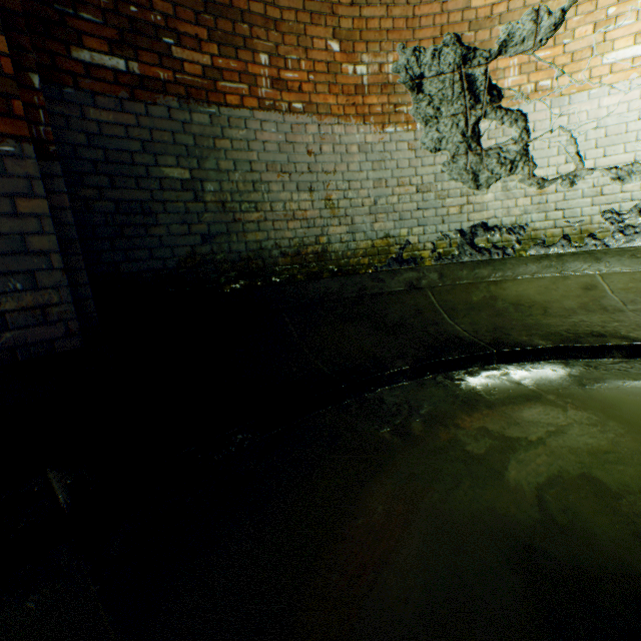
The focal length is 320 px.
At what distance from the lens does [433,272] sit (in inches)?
147

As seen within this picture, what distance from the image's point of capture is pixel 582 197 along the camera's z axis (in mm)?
3379

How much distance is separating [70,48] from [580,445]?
3.86 meters

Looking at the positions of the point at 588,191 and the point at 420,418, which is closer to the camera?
the point at 420,418

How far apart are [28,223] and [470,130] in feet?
13.0

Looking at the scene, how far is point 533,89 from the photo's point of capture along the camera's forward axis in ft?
10.8

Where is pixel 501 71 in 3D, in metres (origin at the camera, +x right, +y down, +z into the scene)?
(1.87, -2.58, 3.32)

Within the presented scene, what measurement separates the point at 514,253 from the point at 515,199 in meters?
0.59

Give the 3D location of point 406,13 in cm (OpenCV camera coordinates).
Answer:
(86, -307, 320)

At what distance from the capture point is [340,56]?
127 inches

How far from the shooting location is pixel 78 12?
221cm

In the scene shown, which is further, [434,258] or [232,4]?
[434,258]

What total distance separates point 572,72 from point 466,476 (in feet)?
13.4

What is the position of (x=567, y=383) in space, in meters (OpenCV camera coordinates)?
(1.58, 0.40, 2.05)

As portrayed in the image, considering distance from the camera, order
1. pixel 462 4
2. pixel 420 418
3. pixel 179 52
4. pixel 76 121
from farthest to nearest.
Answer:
pixel 462 4 > pixel 179 52 > pixel 76 121 > pixel 420 418

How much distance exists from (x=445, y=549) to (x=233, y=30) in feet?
12.8

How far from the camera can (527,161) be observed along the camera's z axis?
3463 mm

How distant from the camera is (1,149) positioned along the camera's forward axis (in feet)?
5.12

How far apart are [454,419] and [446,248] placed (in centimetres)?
256

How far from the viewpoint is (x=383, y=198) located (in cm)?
362

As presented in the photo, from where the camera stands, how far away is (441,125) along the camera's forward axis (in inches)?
138

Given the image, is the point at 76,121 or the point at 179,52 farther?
the point at 179,52

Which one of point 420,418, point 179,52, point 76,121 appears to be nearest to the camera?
point 420,418
